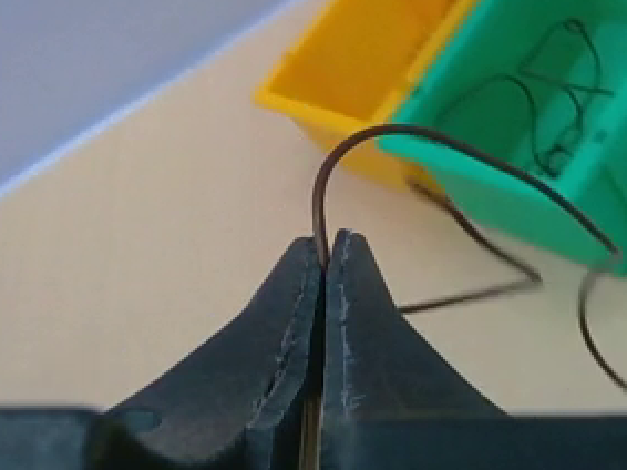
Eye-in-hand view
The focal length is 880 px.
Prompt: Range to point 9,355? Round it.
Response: I'd say 26 in.

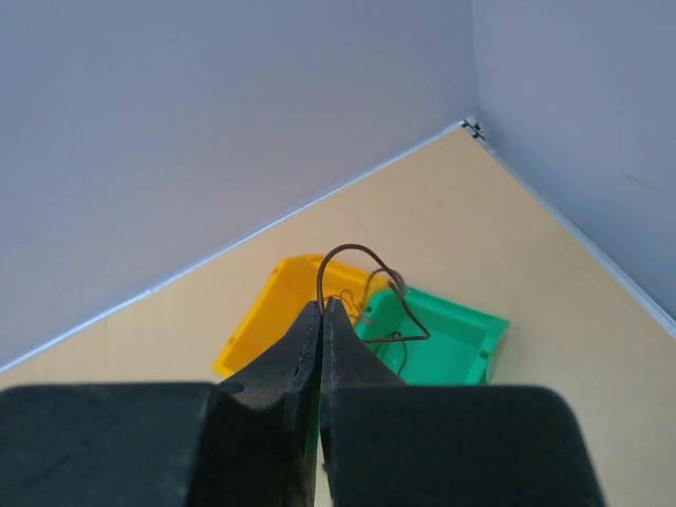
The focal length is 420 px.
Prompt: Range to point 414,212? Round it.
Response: I'd say 21 in.

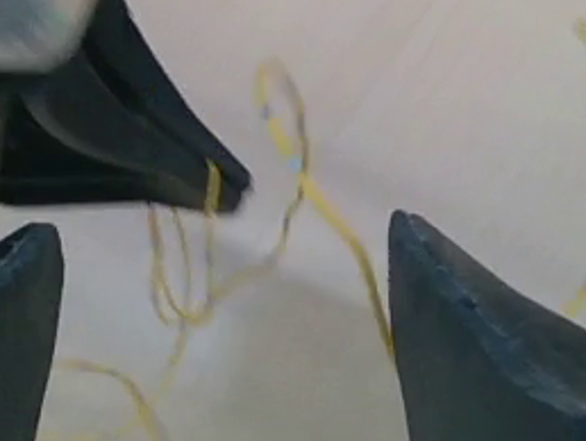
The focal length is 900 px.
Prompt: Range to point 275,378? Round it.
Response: I'd say 13 in.

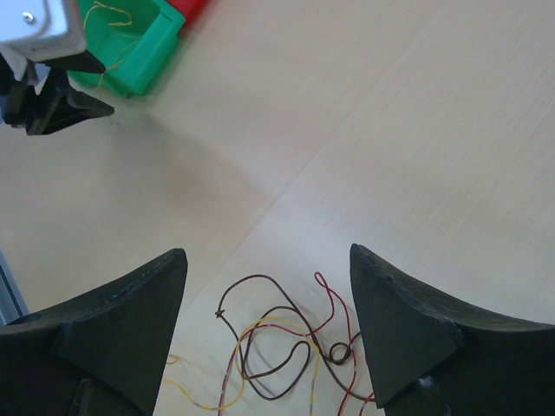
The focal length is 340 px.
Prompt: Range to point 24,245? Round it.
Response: I'd say 16 in.

